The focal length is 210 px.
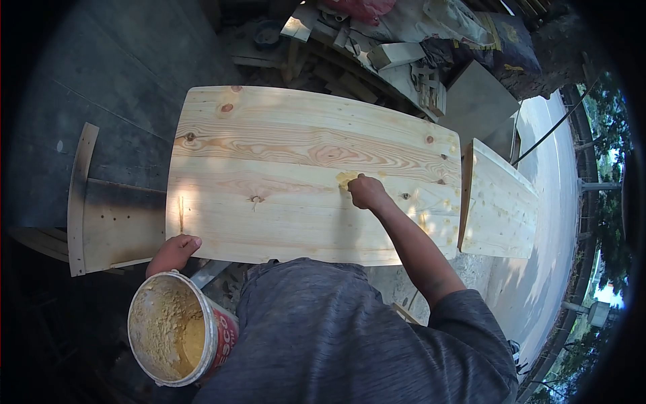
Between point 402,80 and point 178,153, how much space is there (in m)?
1.106

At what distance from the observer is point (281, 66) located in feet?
3.412

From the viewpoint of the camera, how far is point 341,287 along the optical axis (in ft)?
1.054

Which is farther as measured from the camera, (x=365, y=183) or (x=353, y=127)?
(x=353, y=127)

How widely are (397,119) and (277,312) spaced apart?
0.762 metres

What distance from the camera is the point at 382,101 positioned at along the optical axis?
4.454 ft

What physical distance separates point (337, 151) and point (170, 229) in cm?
62.6

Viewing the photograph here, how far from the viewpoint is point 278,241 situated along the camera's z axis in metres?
0.635

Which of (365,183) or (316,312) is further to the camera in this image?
(365,183)

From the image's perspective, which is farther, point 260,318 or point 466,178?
point 466,178

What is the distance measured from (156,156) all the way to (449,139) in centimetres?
133.9

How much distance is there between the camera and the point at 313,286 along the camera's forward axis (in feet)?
1.057

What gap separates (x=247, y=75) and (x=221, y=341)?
1.594 metres

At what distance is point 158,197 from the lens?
64.8cm

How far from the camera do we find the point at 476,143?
850mm

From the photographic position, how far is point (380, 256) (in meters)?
0.708

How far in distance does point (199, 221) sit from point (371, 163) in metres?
0.617

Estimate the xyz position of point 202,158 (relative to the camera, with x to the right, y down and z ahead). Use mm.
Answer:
(-389, -144, 578)

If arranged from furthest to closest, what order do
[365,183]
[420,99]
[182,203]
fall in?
[420,99]
[182,203]
[365,183]

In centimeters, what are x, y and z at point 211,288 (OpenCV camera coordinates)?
(-84.3, 64.2, 130.3)

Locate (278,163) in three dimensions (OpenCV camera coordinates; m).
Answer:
(-0.141, -0.124, 0.637)

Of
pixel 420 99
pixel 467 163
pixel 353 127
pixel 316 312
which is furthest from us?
pixel 420 99

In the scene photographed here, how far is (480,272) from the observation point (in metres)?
2.029
